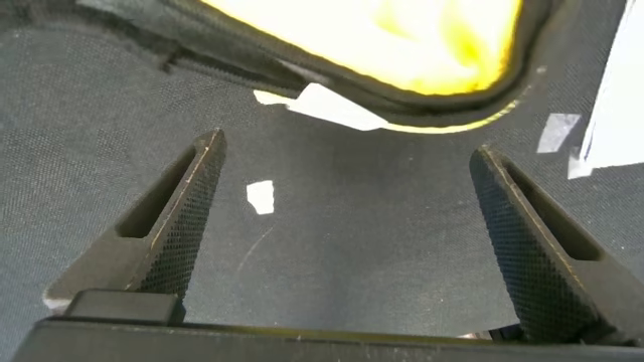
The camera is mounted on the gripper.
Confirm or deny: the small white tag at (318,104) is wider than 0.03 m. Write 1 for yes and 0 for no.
0
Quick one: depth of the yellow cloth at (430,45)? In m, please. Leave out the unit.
0.177
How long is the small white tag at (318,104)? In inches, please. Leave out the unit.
2.2
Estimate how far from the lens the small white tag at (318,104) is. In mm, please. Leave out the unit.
194
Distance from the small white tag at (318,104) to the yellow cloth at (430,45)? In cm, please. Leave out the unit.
6.9
